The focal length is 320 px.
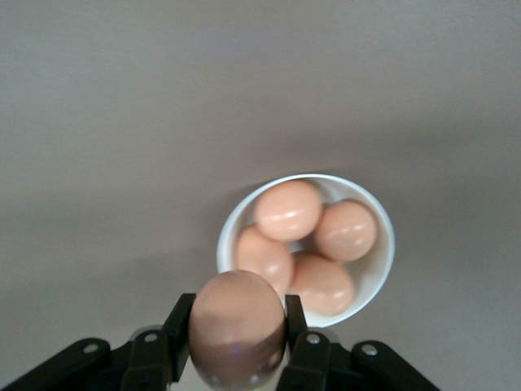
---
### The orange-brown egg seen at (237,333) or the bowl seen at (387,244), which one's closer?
The orange-brown egg

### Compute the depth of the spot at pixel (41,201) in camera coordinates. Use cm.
About 24.5 centimetres

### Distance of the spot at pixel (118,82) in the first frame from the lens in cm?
About 22.2 centimetres

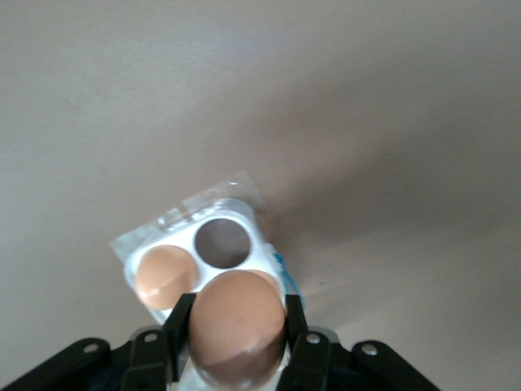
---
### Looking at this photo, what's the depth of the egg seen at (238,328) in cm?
About 12.5 centimetres

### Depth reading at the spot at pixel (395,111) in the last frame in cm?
About 22.4 centimetres

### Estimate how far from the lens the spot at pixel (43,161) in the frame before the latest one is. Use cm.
About 23.6 centimetres

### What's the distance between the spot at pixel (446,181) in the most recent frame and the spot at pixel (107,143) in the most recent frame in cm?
About 26.0 centimetres

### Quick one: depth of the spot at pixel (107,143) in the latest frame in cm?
About 23.7 centimetres

